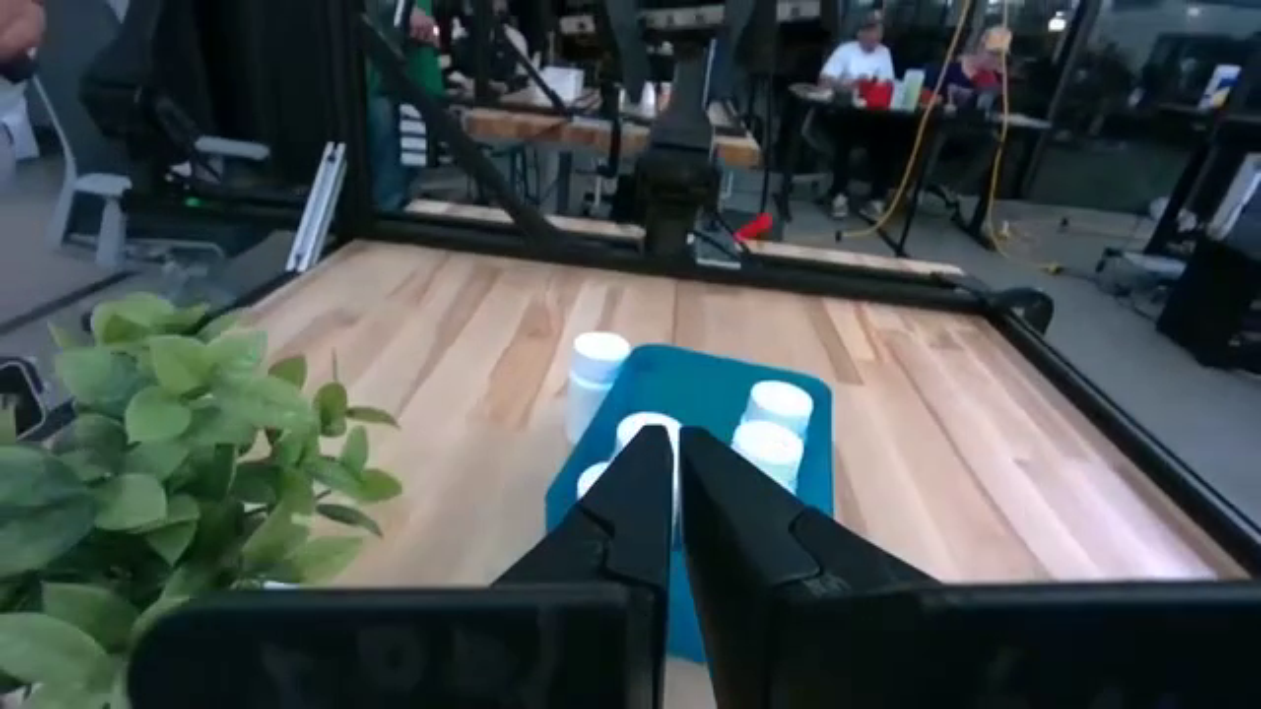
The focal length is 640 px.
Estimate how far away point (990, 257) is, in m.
3.782
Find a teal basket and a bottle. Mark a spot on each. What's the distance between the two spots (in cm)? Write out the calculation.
Teal basket: pixel (690, 385), depth ≈ 42.7 cm
Bottle: pixel (601, 347), depth ≈ 41.1 cm
Offset in the image plane ≈ 6.3 cm
Depth offset = 42.7 - 41.1 = 1.6 cm
Straight-line distance = sqrt(offset in the image plane^2 + depth offset^2) = sqrt(6.3^2 + 1.6^2) = 6.5 cm
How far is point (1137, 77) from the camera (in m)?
4.031
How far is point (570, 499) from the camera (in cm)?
28.6
